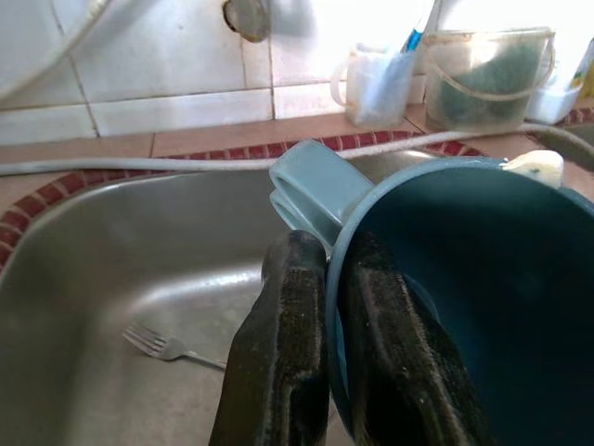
The fork at pixel <167, 347> to the spot at <55, 47>, how far?
a: 585 mm
b: 295 mm
c: 75 mm
d: 149 mm
Answer: b: 295 mm
The spot at <243, 138> to the spot at <202, 305>, how far?
a: 183 mm
b: 848 mm
c: 394 mm
Answer: a: 183 mm
The spot at <578, 102> to the spot at <158, 259>, how far?
a: 186 mm
b: 531 mm
c: 314 mm
d: 896 mm
Answer: b: 531 mm
The spot at <82, 27> to the spot at <86, 263>, how far?
a: 207 mm
b: 448 mm
Answer: a: 207 mm
